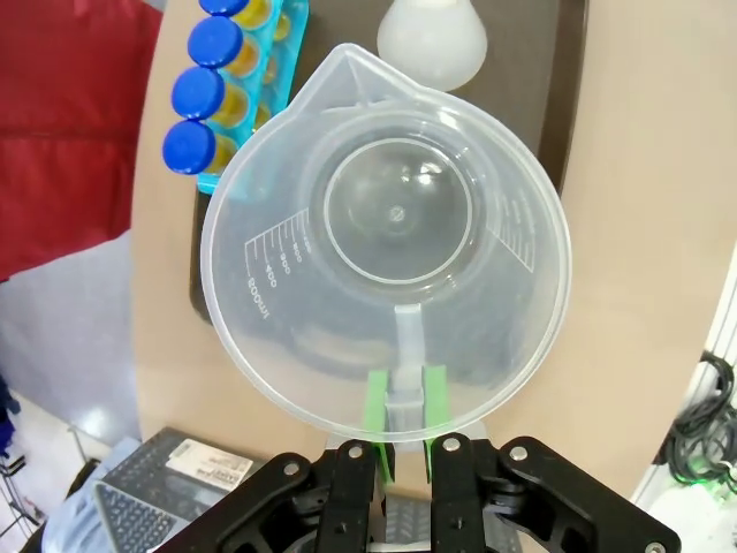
Operator: What's the camera's distance to the surface at (653, 440)?
Robot: I'd estimate 36 cm.
Operator: What's the camera's distance to the surface at (228, 35)?
Robot: I'd estimate 21 cm.
Operator: What's the camera's distance to the surface at (202, 350)?
Robot: I'd estimate 40 cm.
Operator: What's the camera's distance to the surface at (652, 527)?
Robot: I'd estimate 6 cm.
